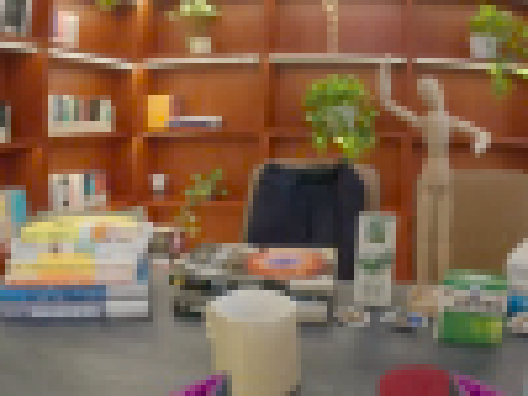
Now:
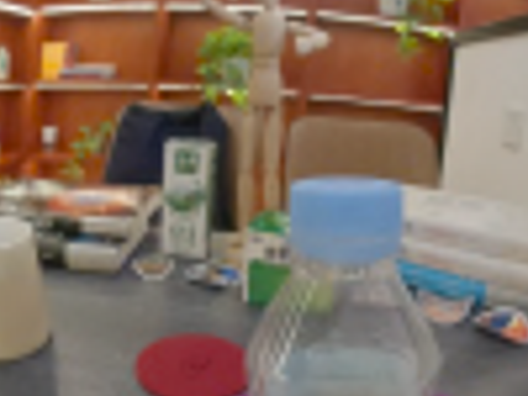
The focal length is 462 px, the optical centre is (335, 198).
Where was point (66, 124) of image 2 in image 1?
[175, 172]
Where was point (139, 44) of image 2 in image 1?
[245, 95]
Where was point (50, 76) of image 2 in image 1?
[156, 127]
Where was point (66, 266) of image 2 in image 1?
hidden
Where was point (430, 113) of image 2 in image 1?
[526, 149]
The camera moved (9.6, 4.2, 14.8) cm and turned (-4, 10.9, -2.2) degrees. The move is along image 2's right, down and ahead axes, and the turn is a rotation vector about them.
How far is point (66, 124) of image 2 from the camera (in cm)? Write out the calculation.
Match in image 1: (175, 172)
Lens distortion: too large to triangulate
Depth by eye ≈ 237.1 cm
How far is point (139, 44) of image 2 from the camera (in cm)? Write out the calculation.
Match in image 1: (245, 95)
Lens distortion: too large to triangulate
Depth by eye ≈ 231.7 cm
